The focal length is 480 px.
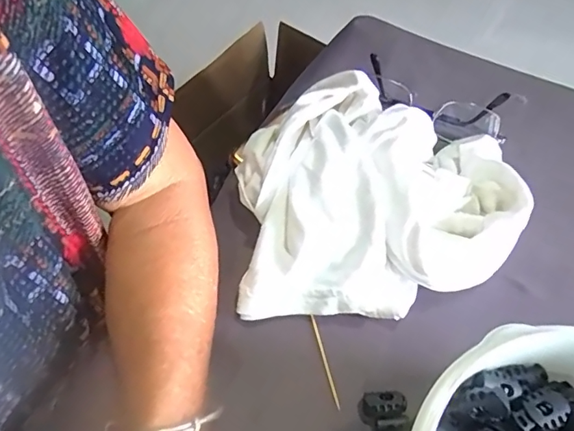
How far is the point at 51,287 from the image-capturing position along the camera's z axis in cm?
26.1

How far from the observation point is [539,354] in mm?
243

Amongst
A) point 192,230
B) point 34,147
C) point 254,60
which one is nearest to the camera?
point 34,147

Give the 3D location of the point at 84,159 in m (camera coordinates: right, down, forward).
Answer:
(-0.105, -0.029, 0.251)

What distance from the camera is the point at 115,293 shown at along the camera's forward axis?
280 millimetres

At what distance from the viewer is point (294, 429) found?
27.1 centimetres

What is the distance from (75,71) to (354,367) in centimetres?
22.2

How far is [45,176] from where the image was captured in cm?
24.7

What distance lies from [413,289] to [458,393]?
82mm

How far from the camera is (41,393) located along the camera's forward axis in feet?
0.895

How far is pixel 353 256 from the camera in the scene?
0.295 meters

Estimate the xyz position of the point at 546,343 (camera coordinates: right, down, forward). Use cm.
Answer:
(12.5, 6.1, 23.2)

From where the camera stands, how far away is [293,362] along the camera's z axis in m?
0.294

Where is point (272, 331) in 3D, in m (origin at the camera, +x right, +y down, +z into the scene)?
(-0.009, 0.073, 0.305)

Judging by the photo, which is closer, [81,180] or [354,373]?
[81,180]

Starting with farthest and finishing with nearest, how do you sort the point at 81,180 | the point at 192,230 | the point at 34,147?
1. the point at 192,230
2. the point at 81,180
3. the point at 34,147

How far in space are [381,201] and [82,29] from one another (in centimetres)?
18.5

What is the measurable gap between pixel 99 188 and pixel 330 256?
0.141 m

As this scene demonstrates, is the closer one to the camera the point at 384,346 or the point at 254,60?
the point at 384,346

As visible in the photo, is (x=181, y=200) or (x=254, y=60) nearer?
(x=181, y=200)

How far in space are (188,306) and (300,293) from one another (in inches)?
2.88

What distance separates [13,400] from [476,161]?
0.323 meters

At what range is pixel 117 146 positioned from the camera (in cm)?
25.7
